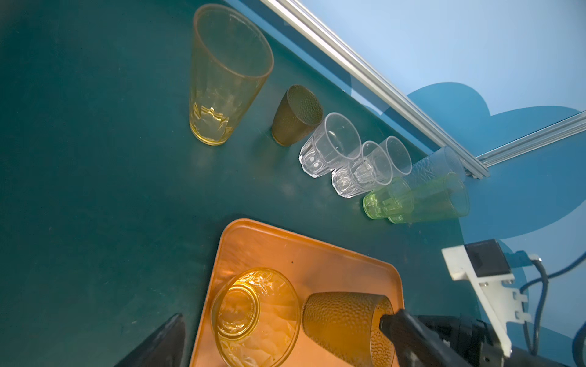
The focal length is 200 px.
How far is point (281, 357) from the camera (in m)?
0.201
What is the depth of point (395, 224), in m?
0.495
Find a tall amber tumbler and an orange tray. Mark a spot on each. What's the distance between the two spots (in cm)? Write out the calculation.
Tall amber tumbler: pixel (226, 92), depth: about 21.4 cm
Orange tray: pixel (318, 266), depth: about 33.7 cm
Difference across the image: about 23.5 cm
Depth difference = 33.7 - 21.4 = 12.3 cm
Straight-line distance = sqrt(difference across the image^2 + depth difference^2) = sqrt(23.5^2 + 12.3^2) = 26.5 cm
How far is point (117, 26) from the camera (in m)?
0.290
